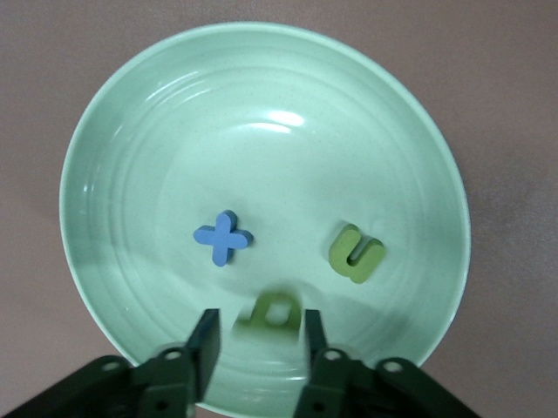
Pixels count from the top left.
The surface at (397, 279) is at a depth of 16.9 centimetres.
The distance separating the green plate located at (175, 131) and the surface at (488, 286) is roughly 17.6 centimetres.
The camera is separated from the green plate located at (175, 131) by 17.0 centimetres.
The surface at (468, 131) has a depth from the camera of 15.2 centimetres.
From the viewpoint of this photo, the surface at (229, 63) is 15.0 centimetres away.
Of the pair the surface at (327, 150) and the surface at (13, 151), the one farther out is the surface at (13, 151).
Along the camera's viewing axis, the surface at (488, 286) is 16.9 centimetres out.
